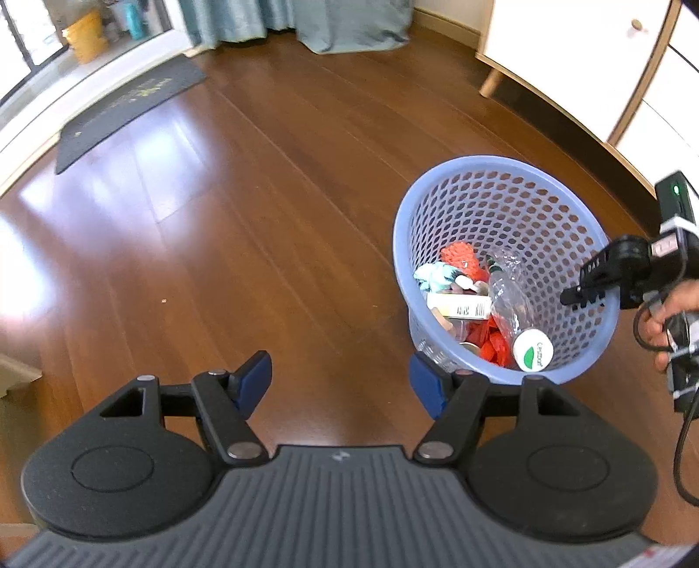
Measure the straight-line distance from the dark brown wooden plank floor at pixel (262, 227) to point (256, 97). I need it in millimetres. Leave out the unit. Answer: 450
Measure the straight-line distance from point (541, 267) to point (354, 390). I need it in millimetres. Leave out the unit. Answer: 303
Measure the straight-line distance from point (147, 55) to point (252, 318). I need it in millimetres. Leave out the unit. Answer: 1203
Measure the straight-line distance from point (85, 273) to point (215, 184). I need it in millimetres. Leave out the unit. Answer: 347
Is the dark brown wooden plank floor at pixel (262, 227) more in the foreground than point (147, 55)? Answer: yes
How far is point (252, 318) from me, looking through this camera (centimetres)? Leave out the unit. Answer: 48.1
